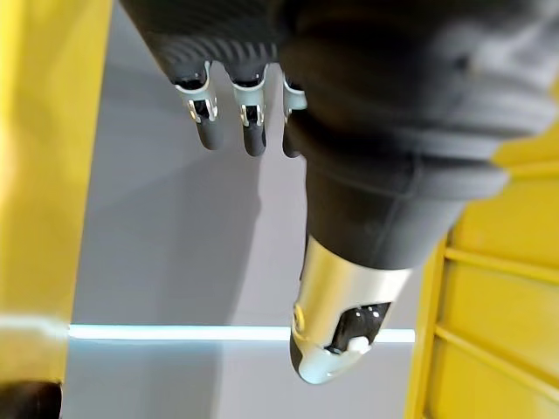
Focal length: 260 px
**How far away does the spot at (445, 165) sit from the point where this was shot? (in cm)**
About 7.4 cm from the camera.

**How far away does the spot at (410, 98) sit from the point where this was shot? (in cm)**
About 6.0 cm from the camera.

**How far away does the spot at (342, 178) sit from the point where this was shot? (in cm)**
About 8.5 cm from the camera.

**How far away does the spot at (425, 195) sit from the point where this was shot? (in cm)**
About 7.6 cm from the camera.

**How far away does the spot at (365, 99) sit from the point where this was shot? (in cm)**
About 6.3 cm from the camera.

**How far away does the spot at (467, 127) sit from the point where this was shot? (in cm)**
About 6.4 cm from the camera.

